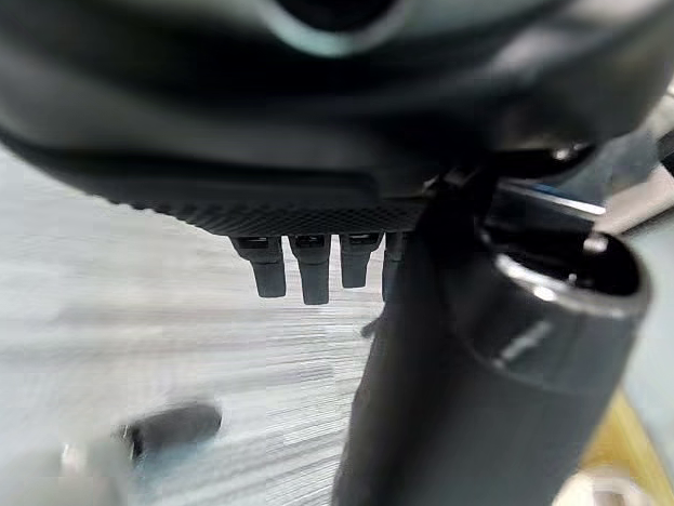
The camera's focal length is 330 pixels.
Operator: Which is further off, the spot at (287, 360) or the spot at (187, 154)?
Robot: The spot at (287, 360) is the more distant one.
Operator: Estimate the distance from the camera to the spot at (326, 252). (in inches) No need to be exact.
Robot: The spot at (326, 252) sits about 6 inches away.
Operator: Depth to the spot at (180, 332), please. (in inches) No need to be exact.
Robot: Roughly 23 inches.
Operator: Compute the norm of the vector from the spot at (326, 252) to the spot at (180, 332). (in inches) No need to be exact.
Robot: Looks like 21 inches.
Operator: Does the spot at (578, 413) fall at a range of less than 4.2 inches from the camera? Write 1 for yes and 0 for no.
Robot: 1
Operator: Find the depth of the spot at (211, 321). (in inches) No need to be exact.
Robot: About 24 inches from the camera.
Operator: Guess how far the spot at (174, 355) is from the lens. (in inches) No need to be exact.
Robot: Around 22 inches.
